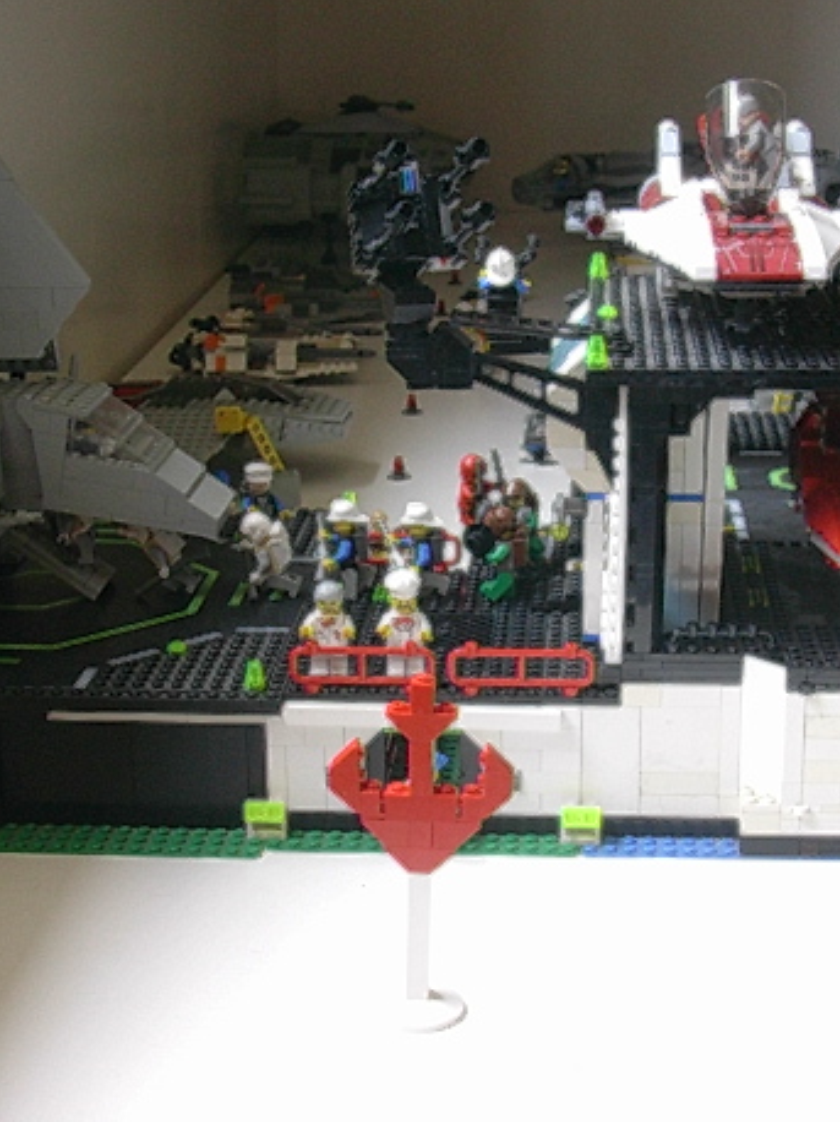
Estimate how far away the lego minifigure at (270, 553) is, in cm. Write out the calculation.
Opposite edges: (260, 511), (275, 592)
True span ≈ 3.8 cm
Span in the image = √((275 - 260)² + (592 - 511)²) = 82 px
Focal length ≈ 2030 px
Depth = focal length · true span / span in the image = 2030 · 3.8 / 82 = 94.1 cm
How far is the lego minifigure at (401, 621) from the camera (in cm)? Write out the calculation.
Opposite edges: (391, 569), (415, 673)
True span ≈ 4.4 cm
Span in the image = √((415 - 391)² + (673 - 569)²) = 107 px
Depth = focal length · true span / span in the image = 2030 · 4.4 / 107 = 83.5 cm
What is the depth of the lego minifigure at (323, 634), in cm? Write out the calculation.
Opposite edges: (327, 579), (327, 676)
True span ≈ 4.0 cm
Span in the image = 676 - 579 = 97 px
Depth = focal length · true span / span in the image = 2030 · 4.0 / 97 = 83.7 cm
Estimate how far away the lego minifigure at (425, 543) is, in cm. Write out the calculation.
Opposite edges: (423, 502), (423, 592)
True span ≈ 4.1 cm
Span in the image = 592 - 502 = 90 px
Depth = focal length · true span / span in the image = 2030 · 4.1 / 90 = 92.5 cm
